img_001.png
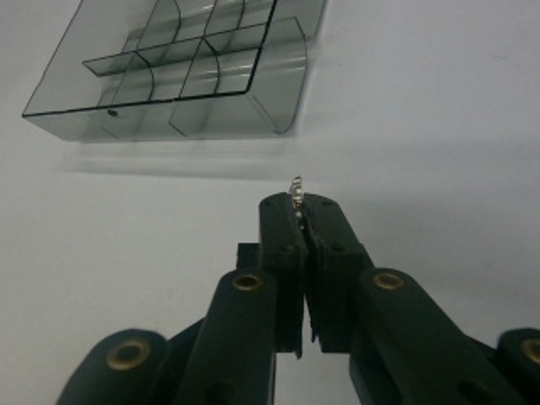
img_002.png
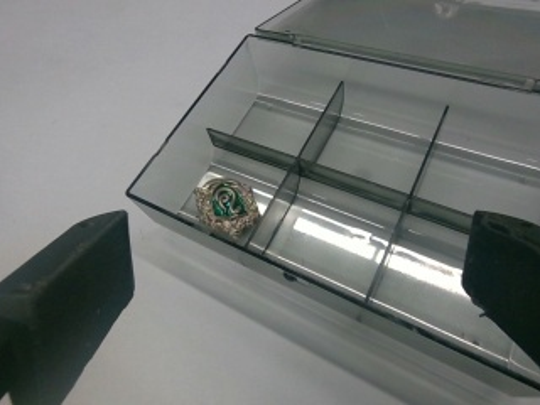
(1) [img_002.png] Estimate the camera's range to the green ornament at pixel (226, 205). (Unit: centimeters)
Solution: 20
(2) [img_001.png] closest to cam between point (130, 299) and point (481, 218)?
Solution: point (481, 218)
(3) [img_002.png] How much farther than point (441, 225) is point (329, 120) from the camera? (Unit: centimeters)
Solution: 3
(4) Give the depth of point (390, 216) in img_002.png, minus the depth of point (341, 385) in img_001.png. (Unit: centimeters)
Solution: 6
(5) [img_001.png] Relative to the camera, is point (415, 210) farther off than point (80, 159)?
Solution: No
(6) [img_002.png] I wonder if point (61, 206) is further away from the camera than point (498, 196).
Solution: Yes
